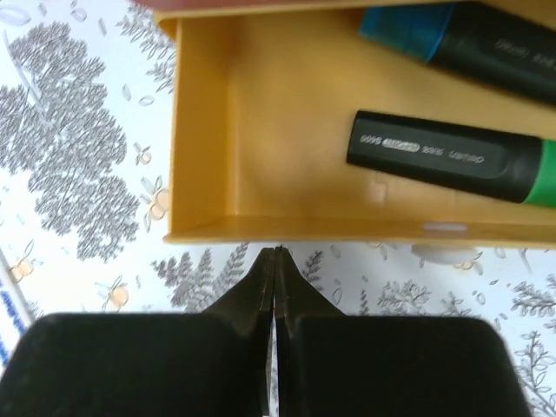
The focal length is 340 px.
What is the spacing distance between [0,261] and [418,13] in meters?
0.249

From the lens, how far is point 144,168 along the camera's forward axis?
0.590ft

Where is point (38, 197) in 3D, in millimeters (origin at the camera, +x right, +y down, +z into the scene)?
(-136, -8, 191)

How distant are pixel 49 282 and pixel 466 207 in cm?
22.4

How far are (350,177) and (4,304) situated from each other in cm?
20.1

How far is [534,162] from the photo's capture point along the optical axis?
0.438ft

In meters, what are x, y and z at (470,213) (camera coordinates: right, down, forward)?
(0.087, 0.000, 0.153)

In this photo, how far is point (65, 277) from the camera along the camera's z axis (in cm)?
19.2

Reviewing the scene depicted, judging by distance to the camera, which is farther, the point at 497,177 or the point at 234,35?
the point at 234,35

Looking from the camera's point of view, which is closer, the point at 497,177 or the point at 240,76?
the point at 497,177

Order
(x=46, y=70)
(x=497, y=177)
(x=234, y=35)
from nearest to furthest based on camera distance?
(x=497, y=177) → (x=234, y=35) → (x=46, y=70)

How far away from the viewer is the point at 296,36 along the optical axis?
0.160 m

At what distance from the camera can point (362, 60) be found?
0.511 feet

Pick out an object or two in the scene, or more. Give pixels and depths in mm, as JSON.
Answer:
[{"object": "yellow drawer", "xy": [204, 130], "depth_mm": 147}]

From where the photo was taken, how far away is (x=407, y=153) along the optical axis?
0.477ft

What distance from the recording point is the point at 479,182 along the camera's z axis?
0.141 metres

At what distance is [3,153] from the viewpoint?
19.2 centimetres

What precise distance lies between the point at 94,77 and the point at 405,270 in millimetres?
189
